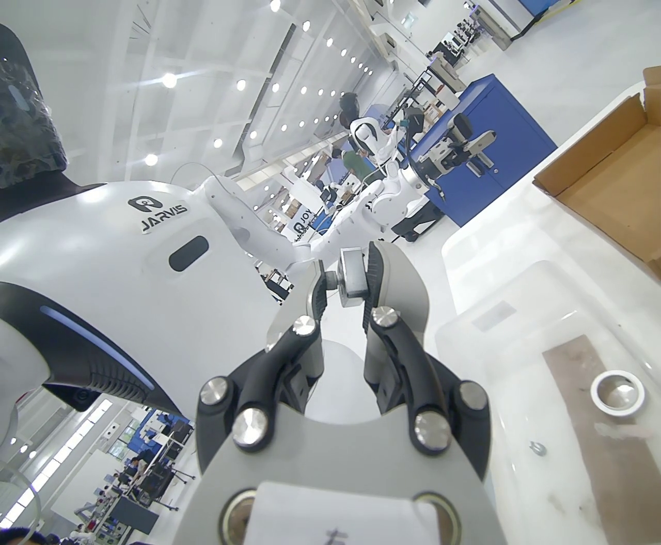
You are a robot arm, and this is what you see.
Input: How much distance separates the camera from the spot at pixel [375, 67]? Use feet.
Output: about 19.5 ft
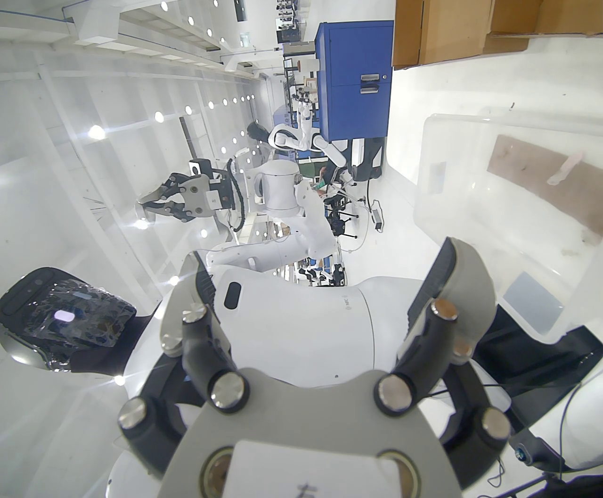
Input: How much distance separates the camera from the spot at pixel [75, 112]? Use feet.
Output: about 9.6 ft
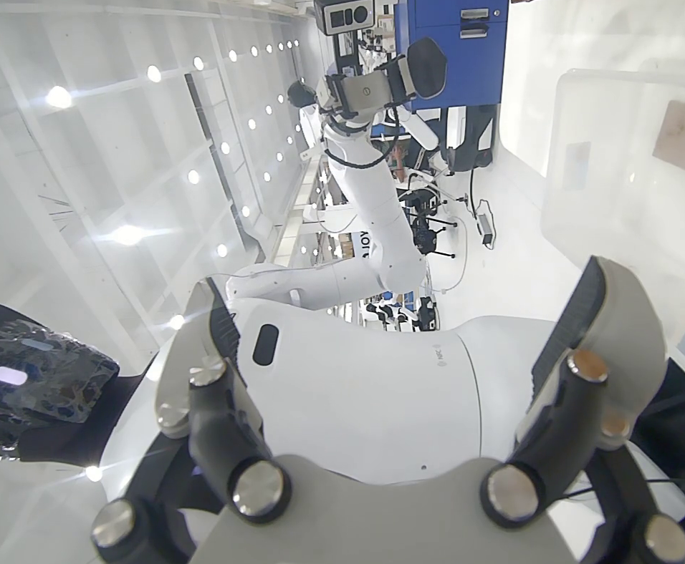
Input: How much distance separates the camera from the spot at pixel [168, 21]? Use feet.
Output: about 16.1 ft
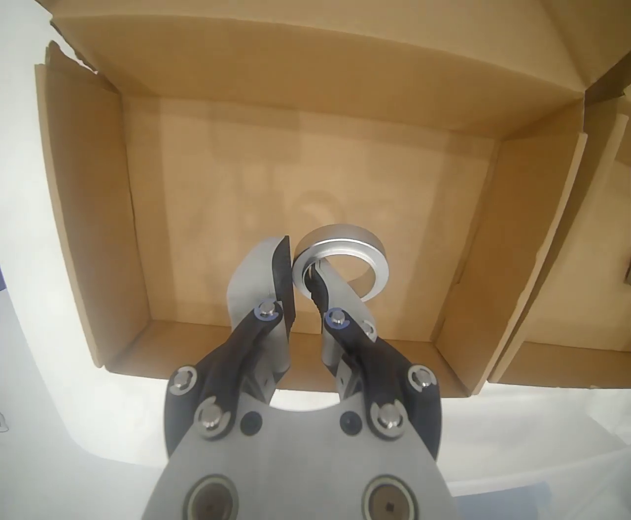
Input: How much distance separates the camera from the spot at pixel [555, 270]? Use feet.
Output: about 0.5 ft
